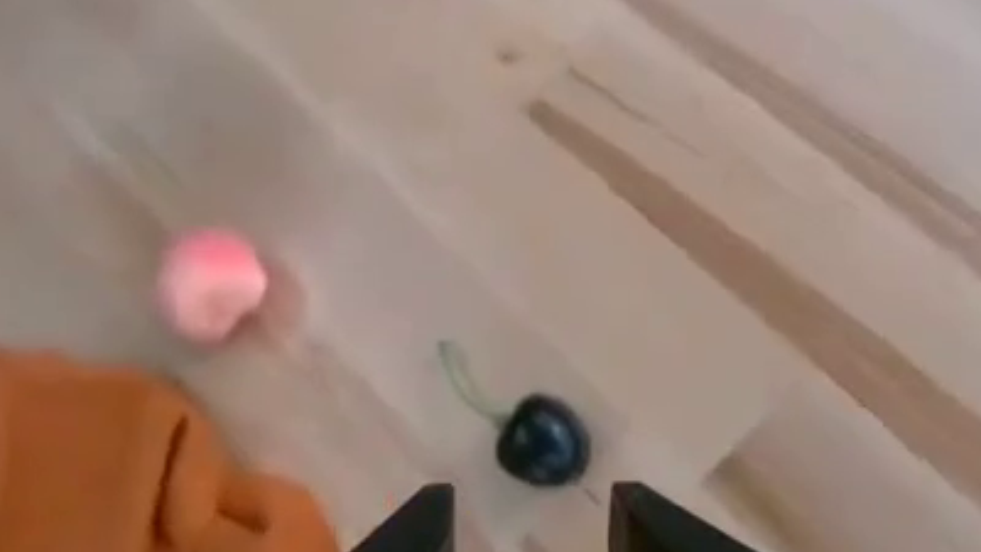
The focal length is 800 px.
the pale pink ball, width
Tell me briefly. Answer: About 0.032 m across.
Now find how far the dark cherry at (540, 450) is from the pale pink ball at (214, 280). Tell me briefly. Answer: roughly 0.107 m
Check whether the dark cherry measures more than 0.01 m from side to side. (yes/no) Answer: Yes.
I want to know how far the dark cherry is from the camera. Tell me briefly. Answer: About 0.206 m.
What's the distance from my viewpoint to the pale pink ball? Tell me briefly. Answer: Maybe 0.232 m.
